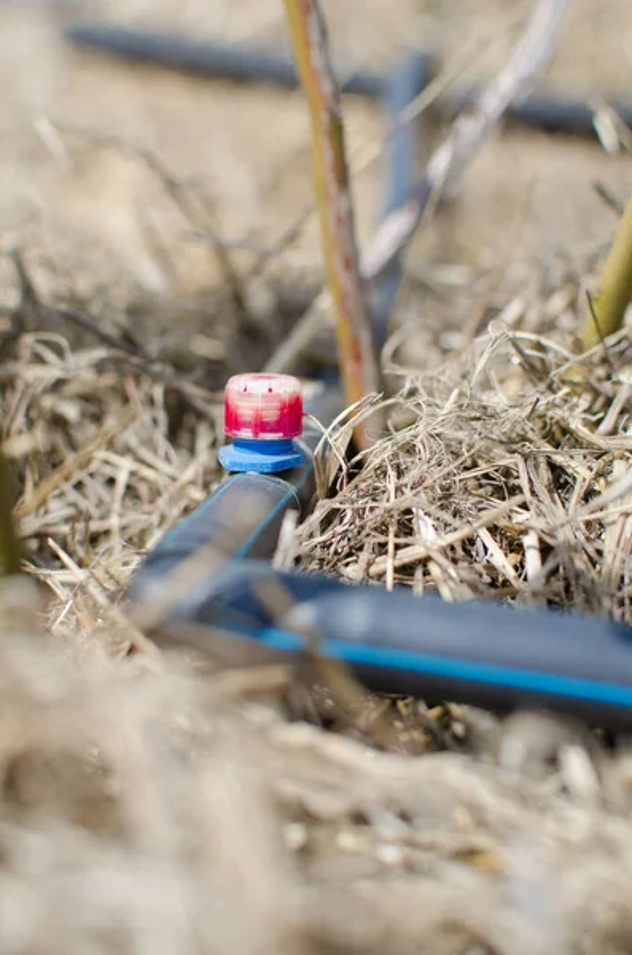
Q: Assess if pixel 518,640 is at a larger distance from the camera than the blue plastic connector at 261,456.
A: no
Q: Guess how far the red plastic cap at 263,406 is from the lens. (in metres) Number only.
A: 0.425
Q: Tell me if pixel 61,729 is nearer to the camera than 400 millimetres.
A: yes
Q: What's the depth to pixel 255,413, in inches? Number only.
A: 16.8
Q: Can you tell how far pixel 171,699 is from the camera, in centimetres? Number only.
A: 32.4
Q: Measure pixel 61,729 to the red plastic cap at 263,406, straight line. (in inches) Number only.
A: 5.1
